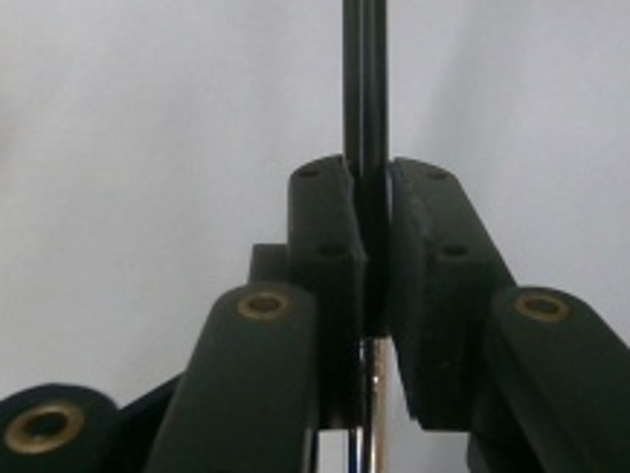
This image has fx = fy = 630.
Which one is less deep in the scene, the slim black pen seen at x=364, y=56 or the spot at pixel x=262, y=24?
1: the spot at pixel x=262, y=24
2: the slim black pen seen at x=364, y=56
2: the slim black pen seen at x=364, y=56
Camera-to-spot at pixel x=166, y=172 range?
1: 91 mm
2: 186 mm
2: 186 mm
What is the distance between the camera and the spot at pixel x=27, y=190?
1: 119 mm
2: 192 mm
2: 192 mm
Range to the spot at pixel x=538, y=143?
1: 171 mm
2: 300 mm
1: 171 mm
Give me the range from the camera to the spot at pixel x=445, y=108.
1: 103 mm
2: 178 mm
2: 178 mm
